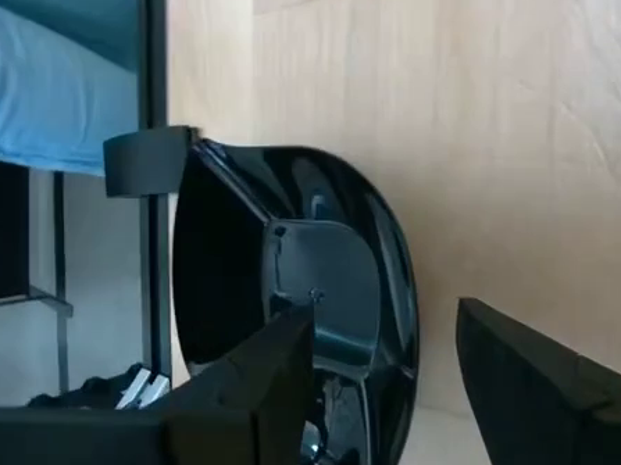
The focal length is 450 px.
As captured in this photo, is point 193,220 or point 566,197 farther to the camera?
point 193,220

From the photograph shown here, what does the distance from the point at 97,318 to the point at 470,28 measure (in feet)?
5.114

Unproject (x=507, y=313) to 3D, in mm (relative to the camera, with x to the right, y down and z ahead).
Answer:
(48, 20, 107)

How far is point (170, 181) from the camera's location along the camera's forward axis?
6.65 inches

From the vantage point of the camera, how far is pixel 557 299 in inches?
3.96

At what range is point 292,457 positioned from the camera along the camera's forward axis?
82mm

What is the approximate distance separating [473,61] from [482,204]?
35 mm

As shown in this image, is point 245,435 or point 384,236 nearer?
point 245,435

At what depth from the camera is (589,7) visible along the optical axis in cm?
9.5

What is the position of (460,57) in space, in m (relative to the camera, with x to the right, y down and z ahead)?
(0.038, -0.044, 0.111)

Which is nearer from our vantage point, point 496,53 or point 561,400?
point 561,400

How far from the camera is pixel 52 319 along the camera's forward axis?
1.600m

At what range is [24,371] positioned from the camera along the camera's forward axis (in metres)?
1.681

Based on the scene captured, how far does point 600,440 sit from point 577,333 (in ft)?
0.171

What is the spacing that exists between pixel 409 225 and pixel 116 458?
9.6 cm

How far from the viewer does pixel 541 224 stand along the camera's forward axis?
0.102 metres

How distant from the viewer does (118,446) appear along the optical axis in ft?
0.118

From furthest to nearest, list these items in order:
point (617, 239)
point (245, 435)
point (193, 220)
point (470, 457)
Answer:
point (193, 220)
point (470, 457)
point (617, 239)
point (245, 435)

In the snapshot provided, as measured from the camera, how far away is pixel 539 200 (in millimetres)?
102

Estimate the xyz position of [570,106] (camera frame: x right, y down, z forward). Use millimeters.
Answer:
(58, -28, 98)

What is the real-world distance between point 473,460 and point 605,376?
6.2 cm

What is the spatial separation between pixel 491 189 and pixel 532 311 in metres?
0.031

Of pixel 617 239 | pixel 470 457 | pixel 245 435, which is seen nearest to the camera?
pixel 245 435
